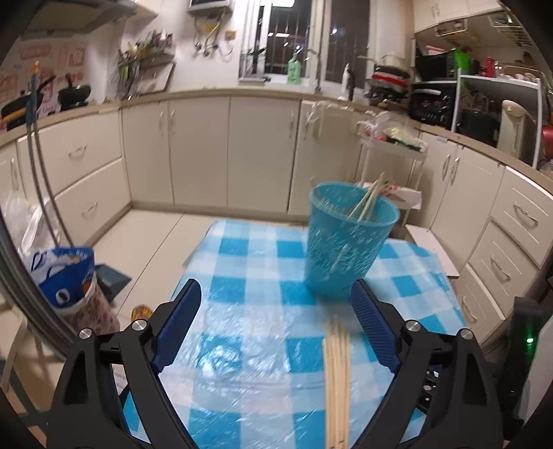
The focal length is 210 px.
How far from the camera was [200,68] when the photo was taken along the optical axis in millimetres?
1269

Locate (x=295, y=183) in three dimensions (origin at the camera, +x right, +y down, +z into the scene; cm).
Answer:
(11.8, -23.5, 120.8)

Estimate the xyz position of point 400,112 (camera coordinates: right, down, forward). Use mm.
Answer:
(740, -667, 970)

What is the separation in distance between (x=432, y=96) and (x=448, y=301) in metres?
1.409

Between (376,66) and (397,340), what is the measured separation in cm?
179.8

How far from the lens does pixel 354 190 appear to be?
342mm

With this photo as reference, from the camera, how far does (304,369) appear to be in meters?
0.221

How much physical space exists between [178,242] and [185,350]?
0.963 meters

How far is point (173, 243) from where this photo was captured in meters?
1.078

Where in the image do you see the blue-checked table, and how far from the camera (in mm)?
(249, 311), 296 mm

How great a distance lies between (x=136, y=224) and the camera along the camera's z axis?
1.177 metres

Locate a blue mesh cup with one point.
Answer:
(349, 249)

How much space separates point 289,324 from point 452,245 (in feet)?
3.084

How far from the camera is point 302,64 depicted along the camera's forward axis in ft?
4.408

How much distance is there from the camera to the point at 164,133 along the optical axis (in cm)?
105.3

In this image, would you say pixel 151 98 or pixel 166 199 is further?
pixel 166 199

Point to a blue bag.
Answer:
[66, 276]

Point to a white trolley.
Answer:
(394, 147)

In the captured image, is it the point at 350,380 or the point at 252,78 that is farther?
the point at 252,78

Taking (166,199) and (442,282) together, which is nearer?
(442,282)

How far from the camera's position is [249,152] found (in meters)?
1.126
